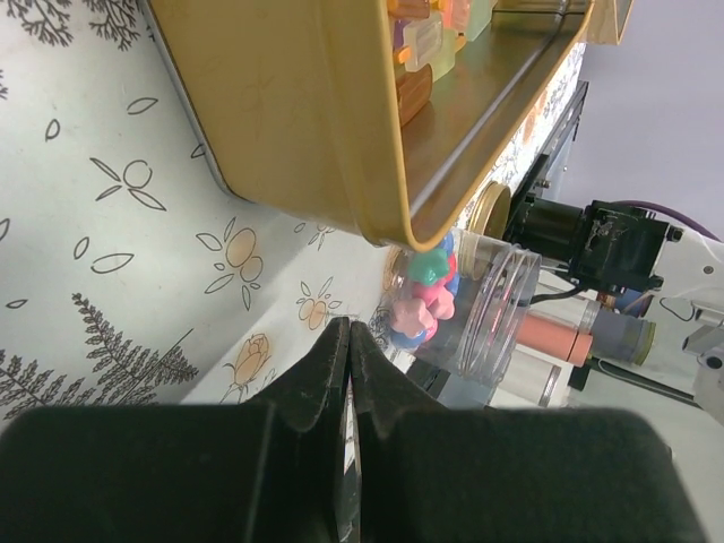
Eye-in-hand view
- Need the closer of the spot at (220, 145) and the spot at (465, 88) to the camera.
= spot at (220, 145)
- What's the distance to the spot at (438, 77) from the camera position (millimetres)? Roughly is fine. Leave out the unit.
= 179
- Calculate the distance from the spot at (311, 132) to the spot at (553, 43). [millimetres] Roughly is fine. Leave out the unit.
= 157
